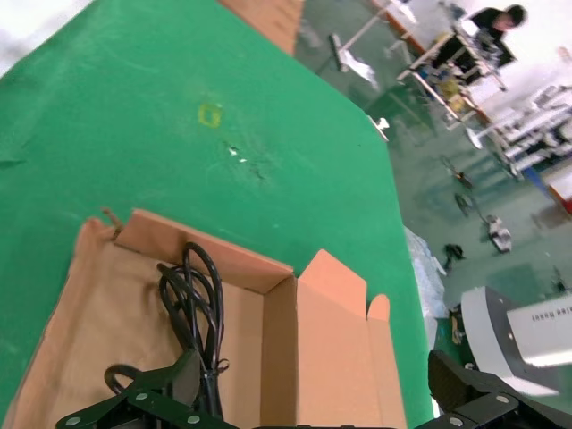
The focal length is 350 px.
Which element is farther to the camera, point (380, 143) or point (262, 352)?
point (380, 143)

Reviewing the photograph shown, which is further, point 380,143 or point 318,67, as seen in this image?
point 318,67

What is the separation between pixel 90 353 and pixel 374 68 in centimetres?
393.5

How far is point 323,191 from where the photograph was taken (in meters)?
0.576

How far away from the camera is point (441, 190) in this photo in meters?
3.171

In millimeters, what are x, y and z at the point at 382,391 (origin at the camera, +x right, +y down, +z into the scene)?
(120, 224, 444)

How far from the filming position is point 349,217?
0.590 meters

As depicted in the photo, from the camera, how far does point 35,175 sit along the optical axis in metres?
0.303

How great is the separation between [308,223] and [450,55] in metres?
4.447

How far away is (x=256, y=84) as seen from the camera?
0.596m

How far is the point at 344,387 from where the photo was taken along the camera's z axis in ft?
1.244

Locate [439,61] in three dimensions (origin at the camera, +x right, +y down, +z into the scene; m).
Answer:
(1.817, -1.867, 4.170)

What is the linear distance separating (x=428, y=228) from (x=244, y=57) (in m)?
2.353

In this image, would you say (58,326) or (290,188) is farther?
(290,188)

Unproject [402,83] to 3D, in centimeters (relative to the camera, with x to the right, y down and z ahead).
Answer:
(132.5, -153.9, 402.7)

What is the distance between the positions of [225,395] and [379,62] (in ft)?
13.583

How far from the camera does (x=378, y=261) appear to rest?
58.5 cm

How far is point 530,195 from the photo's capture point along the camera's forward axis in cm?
539.1

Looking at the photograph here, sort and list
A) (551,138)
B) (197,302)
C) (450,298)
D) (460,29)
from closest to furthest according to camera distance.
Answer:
1. (197,302)
2. (450,298)
3. (460,29)
4. (551,138)

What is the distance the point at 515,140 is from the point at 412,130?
9.014 ft

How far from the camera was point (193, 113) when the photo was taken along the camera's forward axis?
0.465 m

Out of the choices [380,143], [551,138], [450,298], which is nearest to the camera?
[380,143]

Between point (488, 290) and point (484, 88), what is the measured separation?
338.4 centimetres
